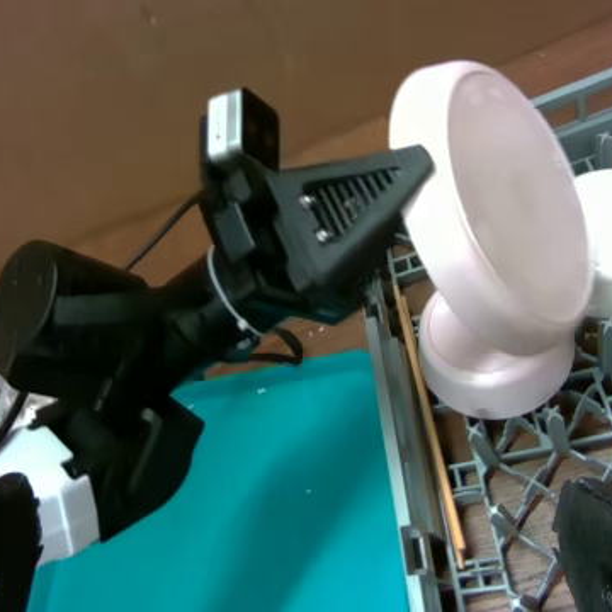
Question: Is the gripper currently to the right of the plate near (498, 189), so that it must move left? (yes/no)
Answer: No.

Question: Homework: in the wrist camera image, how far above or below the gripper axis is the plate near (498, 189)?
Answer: Up: 0.5 cm.

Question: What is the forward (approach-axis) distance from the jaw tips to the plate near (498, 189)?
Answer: 22.0 cm.

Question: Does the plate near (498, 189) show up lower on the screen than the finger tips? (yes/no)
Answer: No.

